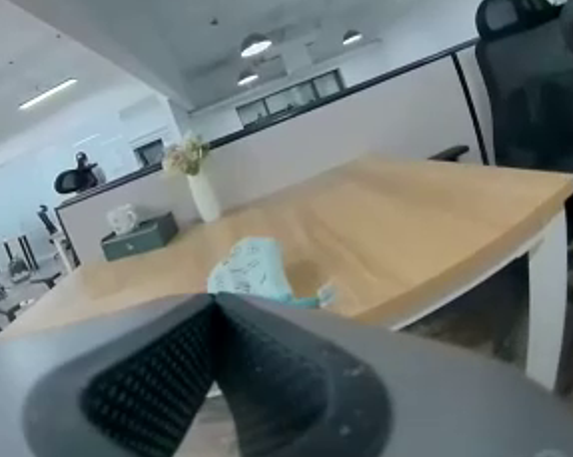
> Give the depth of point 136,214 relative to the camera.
The depth is 968 millimetres.
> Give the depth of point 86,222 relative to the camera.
The depth is 1027 millimetres.
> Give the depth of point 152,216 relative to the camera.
The depth is 1058 millimetres.
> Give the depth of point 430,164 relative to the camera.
The depth is 771 millimetres.
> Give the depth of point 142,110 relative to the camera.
The depth is 4586 millimetres.
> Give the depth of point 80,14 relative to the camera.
The depth is 1311 millimetres.
